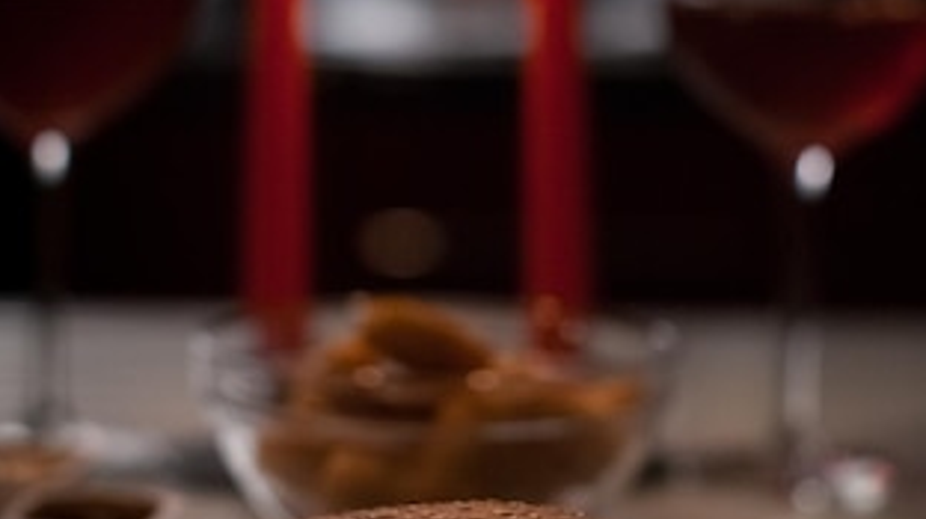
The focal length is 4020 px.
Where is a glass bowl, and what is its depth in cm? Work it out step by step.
Pixel: (431, 404)
Opposite edges: (200, 404), (663, 404)
Apparent span = 663 - 200 = 463 px
Physical span ≈ 13.1 cm
Distance from the camera = focal length · physical span / apparent span = 4020 · 13.1 / 463 = 113.7 cm
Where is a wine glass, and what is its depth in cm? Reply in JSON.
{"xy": [808, 19], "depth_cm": 127.0}
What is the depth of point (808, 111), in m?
1.291
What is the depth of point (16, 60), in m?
1.288
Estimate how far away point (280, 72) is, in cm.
124.5
